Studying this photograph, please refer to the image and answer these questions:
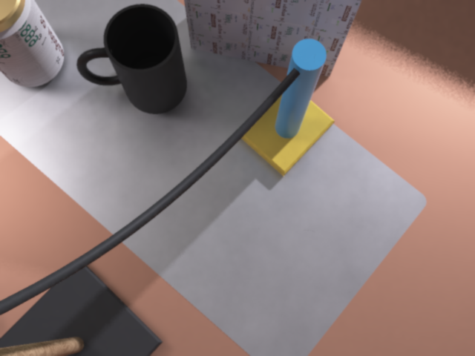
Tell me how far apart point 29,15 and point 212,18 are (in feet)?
0.573

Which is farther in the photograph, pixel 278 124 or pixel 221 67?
pixel 221 67

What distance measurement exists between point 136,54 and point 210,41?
0.268 ft

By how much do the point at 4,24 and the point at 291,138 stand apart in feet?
0.991

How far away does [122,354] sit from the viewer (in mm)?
574

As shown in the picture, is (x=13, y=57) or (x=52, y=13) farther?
(x=52, y=13)

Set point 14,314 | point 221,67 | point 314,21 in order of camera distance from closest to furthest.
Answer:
point 314,21 < point 14,314 < point 221,67

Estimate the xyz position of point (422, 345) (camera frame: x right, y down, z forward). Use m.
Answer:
(0.189, 0.171, 0.594)

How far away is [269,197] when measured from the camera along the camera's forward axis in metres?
0.627

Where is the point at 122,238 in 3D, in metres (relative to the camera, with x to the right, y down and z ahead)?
(-0.078, 0.041, 0.395)

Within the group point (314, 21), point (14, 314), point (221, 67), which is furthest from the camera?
point (221, 67)

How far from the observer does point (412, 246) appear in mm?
617

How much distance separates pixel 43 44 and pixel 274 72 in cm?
25.0

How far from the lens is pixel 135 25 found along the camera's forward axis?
58.2 cm

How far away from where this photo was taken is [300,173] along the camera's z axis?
633 mm

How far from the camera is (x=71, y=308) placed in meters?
0.583

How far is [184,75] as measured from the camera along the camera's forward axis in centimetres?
61.9

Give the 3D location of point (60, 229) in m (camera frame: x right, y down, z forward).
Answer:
(-0.187, 0.055, 0.616)

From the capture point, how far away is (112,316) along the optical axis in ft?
1.909

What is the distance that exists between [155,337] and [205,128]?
22.7 cm

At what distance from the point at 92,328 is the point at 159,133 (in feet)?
0.713

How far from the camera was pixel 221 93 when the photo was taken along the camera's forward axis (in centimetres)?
65.3

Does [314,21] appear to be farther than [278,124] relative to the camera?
No
